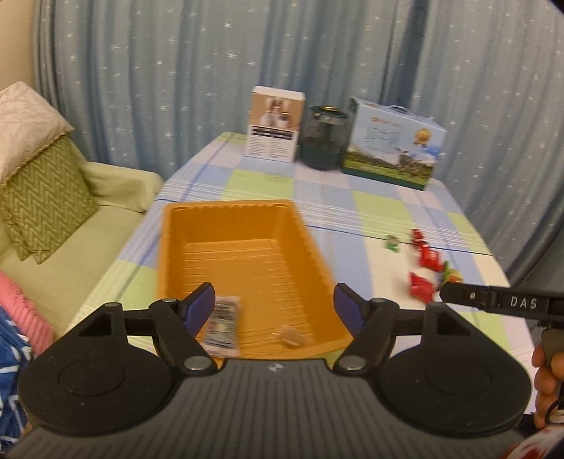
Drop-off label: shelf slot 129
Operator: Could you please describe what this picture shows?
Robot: A black gripper is held over a table with a checked cloth, where an orange bin holds a couple of small items and boxes, a dark jar and small colourful objects sit nearby, with an armchair and grey-blue curtains behind.
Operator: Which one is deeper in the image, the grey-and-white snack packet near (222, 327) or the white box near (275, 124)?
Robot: the white box
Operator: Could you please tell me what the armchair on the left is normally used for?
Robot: Sitting on
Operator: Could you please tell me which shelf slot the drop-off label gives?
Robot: Shelf slot 129
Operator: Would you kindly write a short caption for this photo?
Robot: A gripper reaches towards an orange bin on a table.
